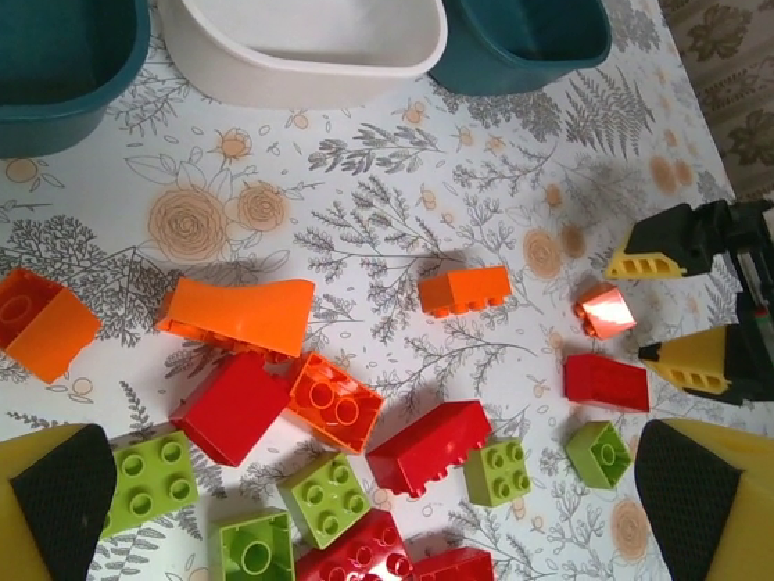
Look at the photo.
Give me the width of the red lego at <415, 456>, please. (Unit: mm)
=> roughly 30 mm
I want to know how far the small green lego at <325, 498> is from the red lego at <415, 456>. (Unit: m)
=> Best guess: 0.050 m.
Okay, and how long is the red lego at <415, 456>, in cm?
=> Around 6.9 cm long.
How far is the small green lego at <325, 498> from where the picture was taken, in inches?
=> 9.9 in or so.
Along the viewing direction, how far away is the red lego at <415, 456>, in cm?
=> 27.1 cm from the camera.
